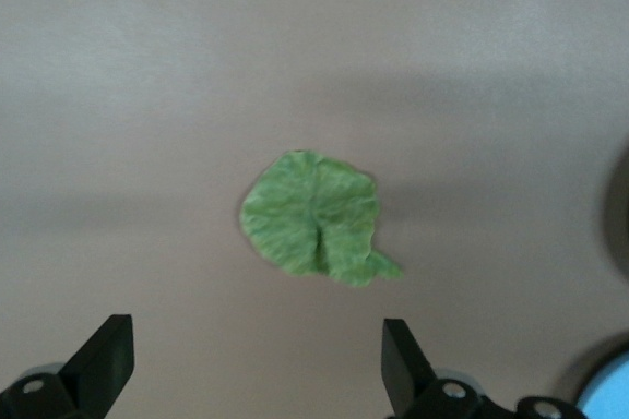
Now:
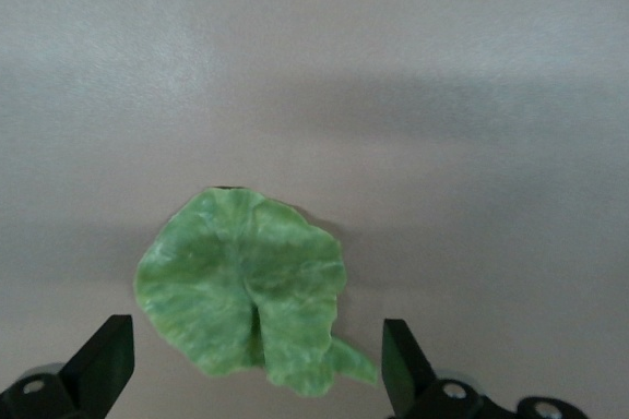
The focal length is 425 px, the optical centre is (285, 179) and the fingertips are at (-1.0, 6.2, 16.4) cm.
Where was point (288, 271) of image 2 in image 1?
[341, 204]
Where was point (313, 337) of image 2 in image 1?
[359, 247]
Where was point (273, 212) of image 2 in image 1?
[330, 165]
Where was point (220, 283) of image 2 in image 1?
[296, 214]
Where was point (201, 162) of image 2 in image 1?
[282, 135]
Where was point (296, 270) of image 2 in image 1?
[346, 203]
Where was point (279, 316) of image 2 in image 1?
[335, 234]
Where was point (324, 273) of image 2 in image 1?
[364, 205]
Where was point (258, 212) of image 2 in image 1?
[320, 166]
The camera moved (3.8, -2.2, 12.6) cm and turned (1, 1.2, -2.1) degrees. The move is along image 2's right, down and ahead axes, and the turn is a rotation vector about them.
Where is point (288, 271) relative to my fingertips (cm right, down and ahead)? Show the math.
Same point in image 1: (341, 204)
Lens distortion: small
Corrected for the turn = (341, 204) rotated by (-1, -1.2, 2.1) degrees = (331, 213)
Parallax in y = 213 - 271 = -58 px
Pixels from centre = 213 - 179 = 34 px
Depth = (focal length × move down - pixels from centre × move ahead) / parallax = (425 × (-2.2) - 34 × 12.6) / (-58) = (-935 - 428.4) / (-58) = -1363.4 / (-58) = 23.5 cm
Right of the camera = (x - centre x) × depth / focal length = (288 - 285) × 23.5 / 425 = 0.2 cm
Down from the camera = (y - centre y) × depth / focal length = (271 - 179) × 23.5 / 425 = 5.1 cm
From the fingertips = (right, down, depth) - fingertips = (0.2, 5.1, 23.5) - (-1.0, 6.2, 16.4) = (1.2, -1.1, 7.1) cm
Between the fingers? no
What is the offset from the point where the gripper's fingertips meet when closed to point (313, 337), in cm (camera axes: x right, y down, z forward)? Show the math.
Same point in image 1: (359, 247)
Lens distortion: small
Corrected for the turn = (359, 247) rotated by (-1, -1.2, 2.1) degrees = (347, 257)
Parallax in y = 257 - 337 = -80 px
Pixels from centre = 257 - 179 = 78 px
Depth = (focal length × move down - pixels from centre × move ahead) / parallax = (425 × (-2.2) - 78 × 12.6) / (-80) = (-935 - 982.8) / (-80) = -1917.8 / (-80) = 24.0 cm
Right of the camera = (x - centre x) × depth / focal length = (313 - 285) × 24.0 / 425 = 1.6 cm
Down from the camera = (y - centre y) × depth / focal length = (337 - 179) × 24.0 / 425 = 8.9 cm
From the fingertips = (right, down, depth) - fingertips = (1.6, 8.9, 24.0) - (-1.0, 6.2, 16.4) = (2.6, 2.7, 7.6) cm
Between the fingers? no
